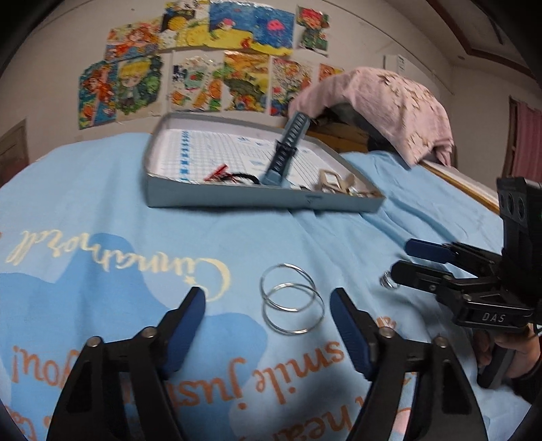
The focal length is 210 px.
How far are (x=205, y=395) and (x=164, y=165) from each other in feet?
0.82

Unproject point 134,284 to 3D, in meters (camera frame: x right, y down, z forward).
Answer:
(-0.089, 0.032, 0.116)

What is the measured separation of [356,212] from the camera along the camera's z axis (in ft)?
0.98

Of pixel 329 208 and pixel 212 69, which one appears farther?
pixel 212 69

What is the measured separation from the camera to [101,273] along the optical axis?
11.0 centimetres

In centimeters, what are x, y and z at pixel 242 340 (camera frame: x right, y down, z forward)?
(-1.5, 6.3, 11.6)

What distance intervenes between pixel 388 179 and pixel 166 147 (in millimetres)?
444

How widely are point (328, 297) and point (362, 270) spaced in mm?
58

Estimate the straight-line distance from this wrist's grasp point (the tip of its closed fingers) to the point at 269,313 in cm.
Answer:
2.0

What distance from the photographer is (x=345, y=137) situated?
2.648ft

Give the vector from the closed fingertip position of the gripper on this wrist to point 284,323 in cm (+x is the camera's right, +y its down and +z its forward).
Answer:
(1.1, 2.4, 0.2)

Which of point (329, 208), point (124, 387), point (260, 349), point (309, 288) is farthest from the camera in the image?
point (329, 208)

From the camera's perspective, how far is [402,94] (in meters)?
0.45

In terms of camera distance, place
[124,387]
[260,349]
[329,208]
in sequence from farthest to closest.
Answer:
[329,208] → [260,349] → [124,387]

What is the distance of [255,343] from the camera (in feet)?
0.38

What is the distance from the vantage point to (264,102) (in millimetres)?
996

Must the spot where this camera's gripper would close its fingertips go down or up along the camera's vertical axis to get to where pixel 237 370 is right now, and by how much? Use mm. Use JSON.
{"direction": "down", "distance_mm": 39}

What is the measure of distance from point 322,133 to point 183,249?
0.99 meters

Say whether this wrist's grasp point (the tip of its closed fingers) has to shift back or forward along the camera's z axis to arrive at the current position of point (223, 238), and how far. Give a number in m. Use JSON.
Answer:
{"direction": "forward", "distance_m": 0.055}

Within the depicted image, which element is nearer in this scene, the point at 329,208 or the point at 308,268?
the point at 308,268

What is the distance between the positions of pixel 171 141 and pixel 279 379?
0.34 m

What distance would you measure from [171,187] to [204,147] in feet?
0.49

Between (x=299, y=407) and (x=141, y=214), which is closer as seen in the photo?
(x=299, y=407)

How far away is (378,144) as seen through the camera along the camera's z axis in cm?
60.2

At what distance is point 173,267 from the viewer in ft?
0.47

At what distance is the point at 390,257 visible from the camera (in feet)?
0.67

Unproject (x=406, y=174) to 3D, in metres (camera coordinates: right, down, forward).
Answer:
(0.345, -0.153, 0.420)
